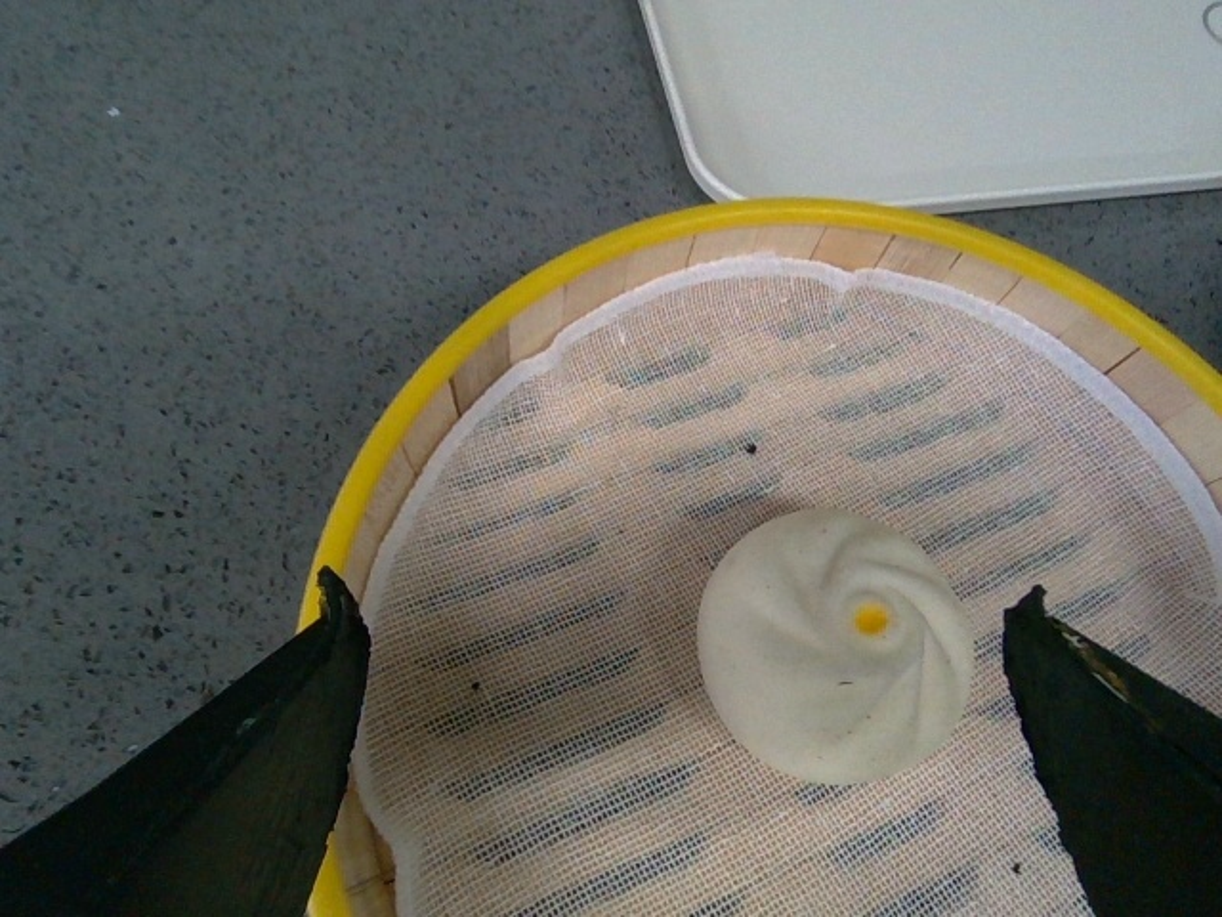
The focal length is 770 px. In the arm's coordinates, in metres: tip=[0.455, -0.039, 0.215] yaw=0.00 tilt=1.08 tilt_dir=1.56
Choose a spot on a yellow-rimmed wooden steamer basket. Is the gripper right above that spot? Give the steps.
Yellow-rimmed wooden steamer basket: at (1173, 386)
Where the gripper would land: (637, 743)
Offset right in the image ≈ 0.124 m
Offset up in the image ≈ 0.076 m
Image right, in the arm's axes = (cos(yaw), sin(yaw)) = (cos(0.00), sin(0.00)) = (1.000, 0.000)
Image up, in the arm's axes = (-sin(yaw), cos(yaw)) = (0.000, 1.000)
Move = offset right × image right + offset up × image up = 0.124 × (1.000, 0.000) + 0.076 × (0.000, 1.000) = (0.124, 0.076) m
Goal = tip + move = (0.455, -0.039) + (0.124, 0.076) = (0.579, 0.037) m
Distance to move = √(0.124² + 0.076²) = 0.145 m
Lined up (within 0.02 m)? 0.145 ≥ 0.02, so no
